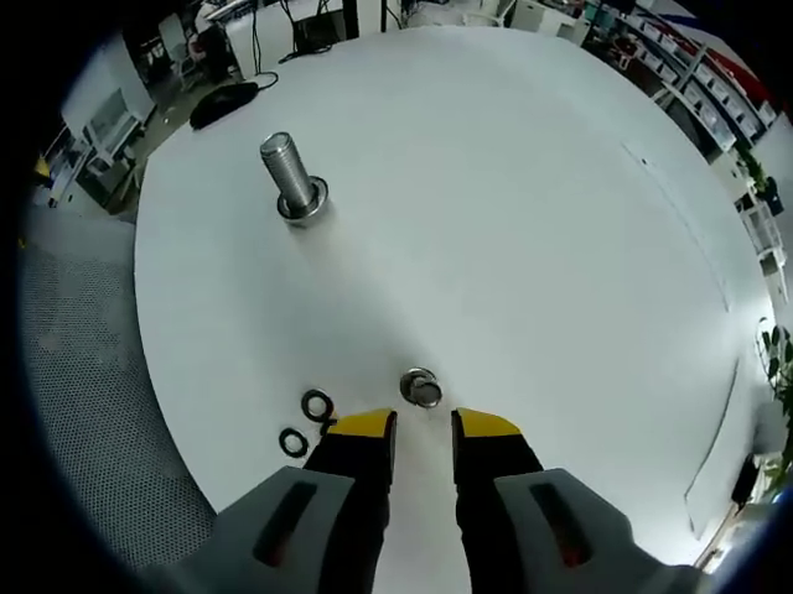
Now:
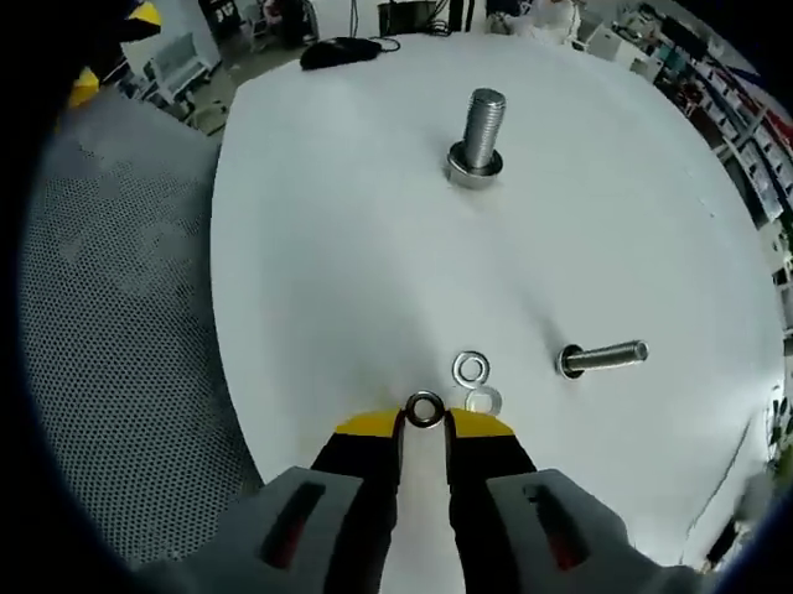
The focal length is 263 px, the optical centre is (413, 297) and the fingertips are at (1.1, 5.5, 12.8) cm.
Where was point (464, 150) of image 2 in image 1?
[286, 194]
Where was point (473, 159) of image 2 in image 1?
[295, 199]
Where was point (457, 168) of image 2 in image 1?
[287, 213]
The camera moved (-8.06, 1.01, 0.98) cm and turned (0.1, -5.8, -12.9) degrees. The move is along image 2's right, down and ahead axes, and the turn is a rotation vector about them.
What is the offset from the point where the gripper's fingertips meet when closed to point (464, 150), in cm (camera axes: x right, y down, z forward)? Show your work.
In image 1: (286, 194)
Lens distortion: too large to triangulate
Depth by eye ≈ 14.1 cm
Right of the camera ≈ 3.1 cm
Down from the camera ≈ -9.0 cm
From the fingertips = (right, down, depth) - fingertips = (3.1, -9.0, 14.1) - (1.1, 5.5, 12.8) = (2.0, -14.5, 1.3) cm
Between the fingers? no
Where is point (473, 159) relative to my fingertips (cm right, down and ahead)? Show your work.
In image 1: (295, 199)
Lens distortion: too large to triangulate
Depth by eye ≈ 14.2 cm
Right of the camera ≈ 3.7 cm
Down from the camera ≈ -8.5 cm
From the fingertips = (right, down, depth) - fingertips = (3.7, -8.5, 14.2) - (1.1, 5.5, 12.8) = (2.6, -14.0, 1.4) cm
Between the fingers? no
